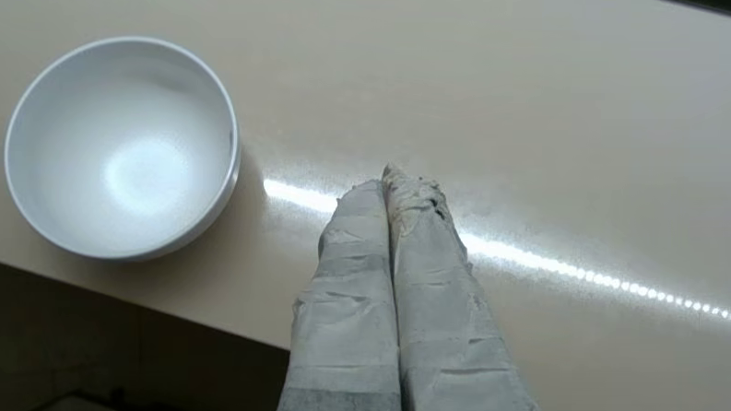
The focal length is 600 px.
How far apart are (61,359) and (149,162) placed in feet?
3.731

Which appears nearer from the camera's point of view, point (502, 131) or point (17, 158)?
point (17, 158)

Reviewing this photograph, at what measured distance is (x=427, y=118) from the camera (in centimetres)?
36.0

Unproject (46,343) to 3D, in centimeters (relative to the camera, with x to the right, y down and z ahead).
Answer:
(-70.7, 30.6, 126.5)

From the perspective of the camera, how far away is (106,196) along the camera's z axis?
1.041 feet

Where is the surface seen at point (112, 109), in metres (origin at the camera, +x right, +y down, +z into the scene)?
(-0.139, -0.053, 0.322)

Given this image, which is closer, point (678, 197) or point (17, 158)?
point (17, 158)

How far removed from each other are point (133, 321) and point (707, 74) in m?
1.213

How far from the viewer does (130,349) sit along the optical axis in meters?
1.278

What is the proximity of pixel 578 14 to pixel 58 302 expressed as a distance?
127.1 cm

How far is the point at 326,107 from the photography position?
0.359 metres

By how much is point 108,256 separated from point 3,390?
1.232 m

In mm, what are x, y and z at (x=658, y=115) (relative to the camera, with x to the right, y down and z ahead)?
(178, -54, 368)

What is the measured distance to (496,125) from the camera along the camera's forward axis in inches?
14.20

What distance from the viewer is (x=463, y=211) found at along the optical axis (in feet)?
1.134

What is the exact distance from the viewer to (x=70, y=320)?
4.212 feet

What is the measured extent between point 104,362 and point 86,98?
112.1cm

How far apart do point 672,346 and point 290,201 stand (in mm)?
228

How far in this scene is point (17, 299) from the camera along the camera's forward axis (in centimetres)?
128.5

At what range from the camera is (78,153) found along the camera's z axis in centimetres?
31.3

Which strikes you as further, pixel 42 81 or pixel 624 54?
pixel 624 54
